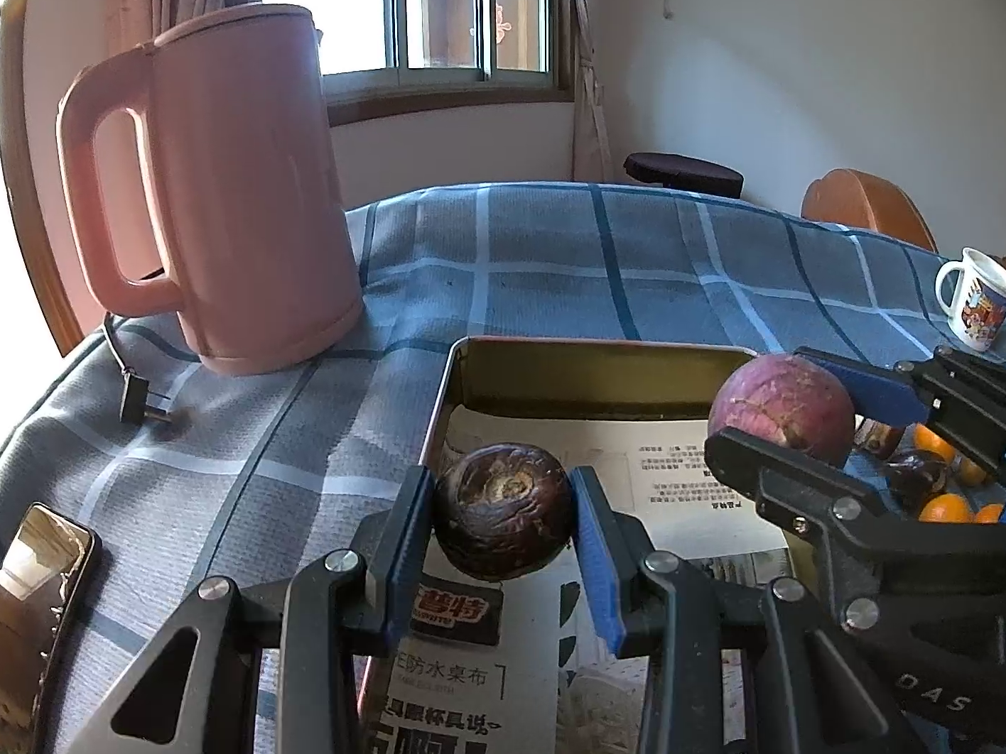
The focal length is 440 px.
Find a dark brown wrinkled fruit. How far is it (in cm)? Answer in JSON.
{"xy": [501, 510], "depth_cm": 10.3}
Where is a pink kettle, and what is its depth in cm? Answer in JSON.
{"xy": [237, 189], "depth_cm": 20.1}
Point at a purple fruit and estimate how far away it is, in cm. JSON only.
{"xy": [781, 405], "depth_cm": 10.2}
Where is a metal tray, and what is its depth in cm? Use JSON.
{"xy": [599, 351], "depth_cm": 19.8}
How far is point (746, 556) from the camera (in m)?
0.15
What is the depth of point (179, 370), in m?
0.25
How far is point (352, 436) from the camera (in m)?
0.21
